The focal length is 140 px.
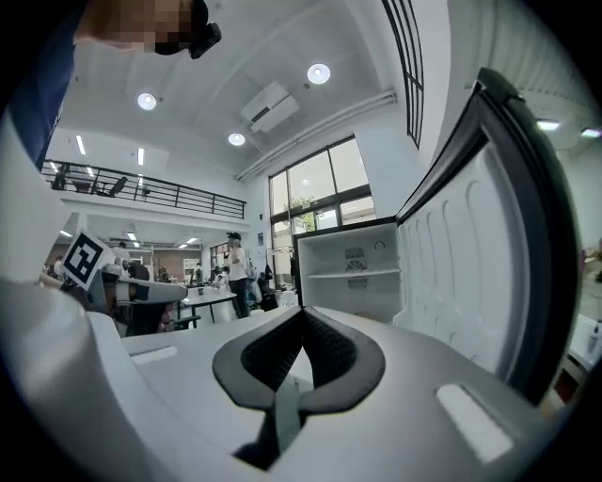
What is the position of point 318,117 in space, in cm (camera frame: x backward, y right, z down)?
(-323.9, 43.0, -341.3)

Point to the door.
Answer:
[480,253]

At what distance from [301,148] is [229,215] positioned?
10.827 feet

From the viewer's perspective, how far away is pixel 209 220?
418.9 cm

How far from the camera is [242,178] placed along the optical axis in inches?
197.03

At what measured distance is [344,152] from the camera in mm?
3537

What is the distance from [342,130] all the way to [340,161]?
34.51 inches

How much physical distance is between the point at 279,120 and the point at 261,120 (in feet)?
1.709

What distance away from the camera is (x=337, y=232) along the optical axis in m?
0.498

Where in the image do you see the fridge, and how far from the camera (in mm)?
(348, 274), 511 mm

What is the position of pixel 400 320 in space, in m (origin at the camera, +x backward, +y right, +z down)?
(-0.313, 0.264, 0.219)

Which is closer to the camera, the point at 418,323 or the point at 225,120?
the point at 418,323

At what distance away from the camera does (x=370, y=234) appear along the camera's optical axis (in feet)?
1.862

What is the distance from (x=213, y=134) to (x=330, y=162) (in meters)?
3.727

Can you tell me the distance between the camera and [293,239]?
23.05 inches

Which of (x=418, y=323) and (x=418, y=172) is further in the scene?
(x=418, y=172)

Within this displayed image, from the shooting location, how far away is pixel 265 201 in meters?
4.773

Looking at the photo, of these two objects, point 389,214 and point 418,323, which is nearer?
point 418,323

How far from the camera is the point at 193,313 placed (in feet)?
3.976
